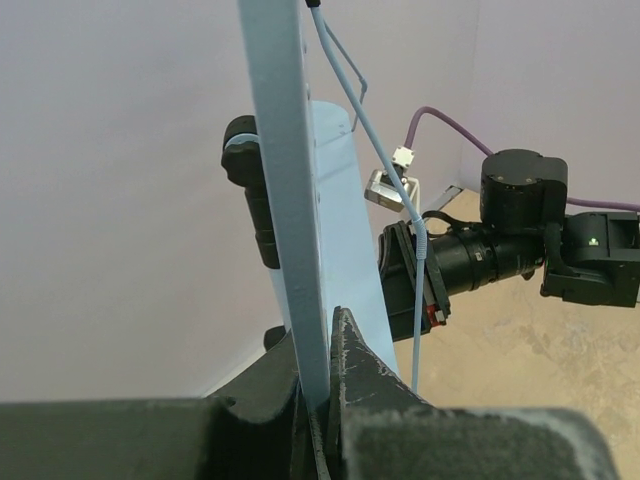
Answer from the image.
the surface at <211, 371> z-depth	705 mm
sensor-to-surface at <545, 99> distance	781 mm
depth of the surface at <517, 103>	827 mm
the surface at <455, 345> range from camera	706 mm
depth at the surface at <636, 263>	320 mm
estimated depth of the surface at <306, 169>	61 mm
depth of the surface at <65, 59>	394 mm
